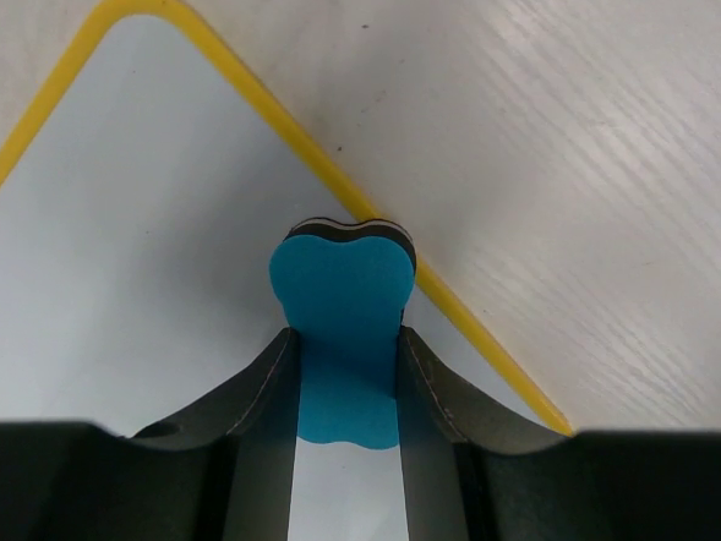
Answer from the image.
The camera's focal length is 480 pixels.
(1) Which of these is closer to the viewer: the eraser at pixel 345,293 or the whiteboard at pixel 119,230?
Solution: The eraser
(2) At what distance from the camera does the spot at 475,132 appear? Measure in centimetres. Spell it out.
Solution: Fourteen centimetres
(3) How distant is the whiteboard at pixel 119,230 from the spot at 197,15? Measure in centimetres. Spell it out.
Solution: Eight centimetres
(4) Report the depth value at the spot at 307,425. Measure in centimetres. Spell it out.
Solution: Sixteen centimetres
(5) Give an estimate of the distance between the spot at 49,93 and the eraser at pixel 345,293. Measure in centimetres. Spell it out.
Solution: Eleven centimetres
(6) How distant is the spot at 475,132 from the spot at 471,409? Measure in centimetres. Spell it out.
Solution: Eight centimetres
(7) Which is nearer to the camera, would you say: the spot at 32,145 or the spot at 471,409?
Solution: The spot at 471,409
